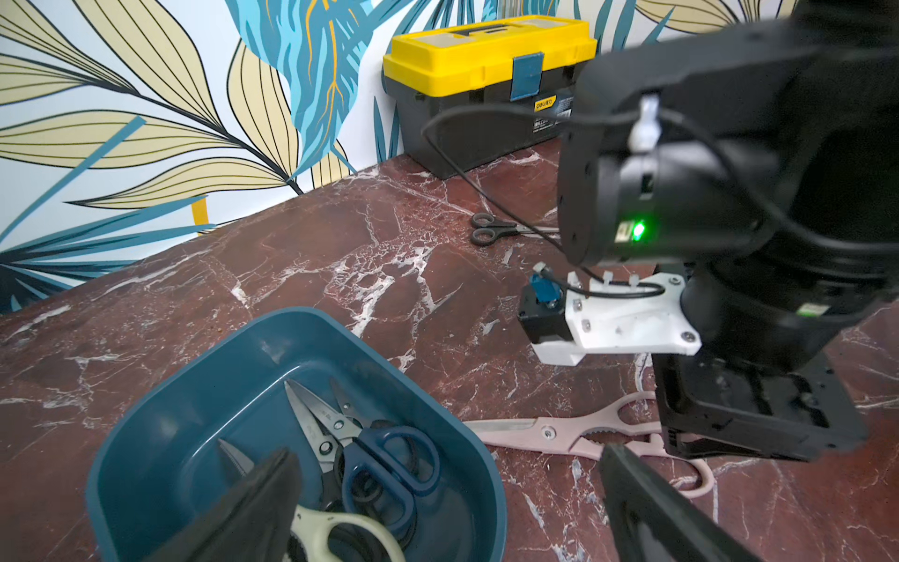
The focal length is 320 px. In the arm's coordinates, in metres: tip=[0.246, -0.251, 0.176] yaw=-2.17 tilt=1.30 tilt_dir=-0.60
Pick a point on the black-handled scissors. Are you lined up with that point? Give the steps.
Black-handled scissors: at (491, 229)
Spot straight below the gripper: (451, 560)
Gap right in the image ≈ 0.059 m
Gap up in the image ≈ 0.335 m
Image right, in the arm's axes = (cos(yaw), sin(yaw)) = (cos(-2.17), sin(-2.17)) = (-0.564, -0.826)
Image up, in the arm's axes = (-sin(yaw), cos(yaw)) = (0.826, -0.564)
Move = gap right * image right + gap up * image up = 0.059 * (-0.564, -0.826) + 0.335 * (0.826, -0.564) = (0.243, -0.238) m
New position = tip + move = (0.246, -0.251) + (0.243, -0.238) = (0.489, -0.489) m
Length of the move = sqrt(0.243^2 + (-0.238)^2) = 0.340 m
Lined up (within 0.02 m)? 0.340 >= 0.02, so no
